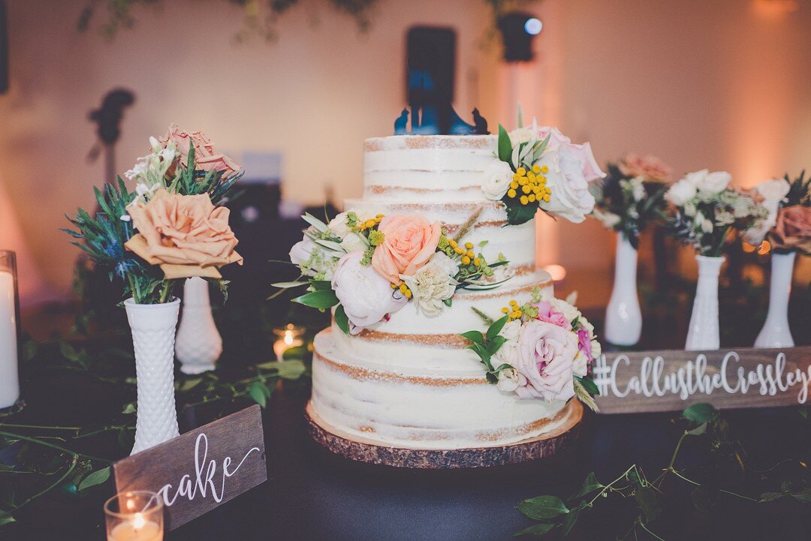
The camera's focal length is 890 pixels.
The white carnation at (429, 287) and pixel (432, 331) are 7 centimeters apart.
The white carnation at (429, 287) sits 92 centimeters from the camera.
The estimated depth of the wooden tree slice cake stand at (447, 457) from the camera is 96 centimeters.
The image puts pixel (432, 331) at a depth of 98 centimeters.
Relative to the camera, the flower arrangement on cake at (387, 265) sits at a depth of 91 centimeters.
